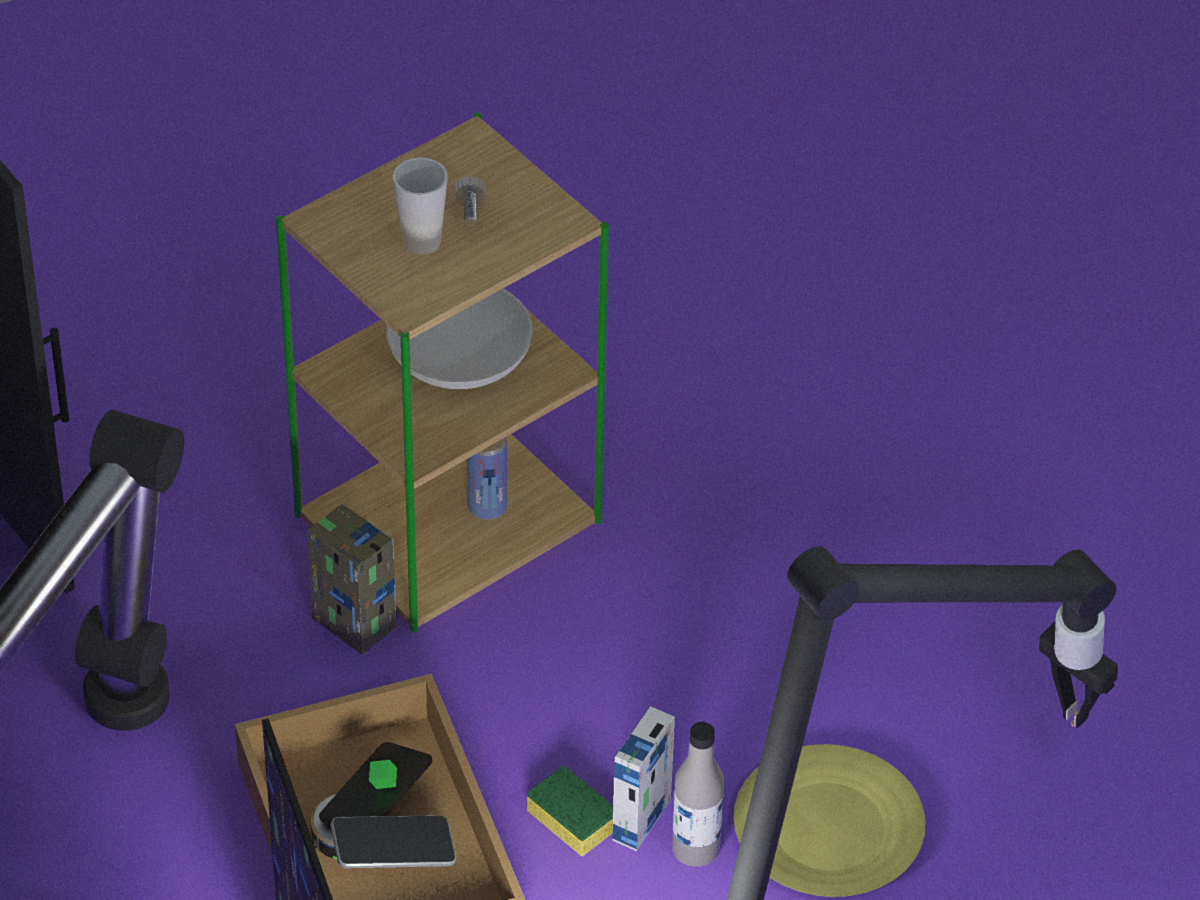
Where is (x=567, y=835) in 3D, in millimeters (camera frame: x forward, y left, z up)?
(4773, 41, -481)

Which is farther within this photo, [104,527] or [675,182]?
[675,182]

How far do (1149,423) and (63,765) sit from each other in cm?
157.2

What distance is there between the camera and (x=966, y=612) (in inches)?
199.26

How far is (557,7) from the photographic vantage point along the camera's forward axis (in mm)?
5889

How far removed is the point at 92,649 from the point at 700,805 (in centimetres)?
79.9

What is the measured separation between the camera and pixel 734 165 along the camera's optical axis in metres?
5.650

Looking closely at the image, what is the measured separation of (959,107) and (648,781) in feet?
4.802

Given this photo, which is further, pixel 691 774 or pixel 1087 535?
pixel 1087 535

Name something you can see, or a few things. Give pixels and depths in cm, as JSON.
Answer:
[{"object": "bolt", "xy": [470, 197], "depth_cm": 475.4}, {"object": "can", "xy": [488, 481], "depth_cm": 508.3}]

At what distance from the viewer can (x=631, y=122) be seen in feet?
18.738

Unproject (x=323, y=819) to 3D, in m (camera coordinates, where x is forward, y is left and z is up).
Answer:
(4.744, 0.343, -0.458)

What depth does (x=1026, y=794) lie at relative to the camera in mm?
4854

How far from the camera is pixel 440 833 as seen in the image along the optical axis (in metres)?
4.733

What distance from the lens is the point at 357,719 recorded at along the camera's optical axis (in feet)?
15.996

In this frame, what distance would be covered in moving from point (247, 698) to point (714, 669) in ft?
1.993

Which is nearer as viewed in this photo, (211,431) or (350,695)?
(350,695)

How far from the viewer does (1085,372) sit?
536.9 cm
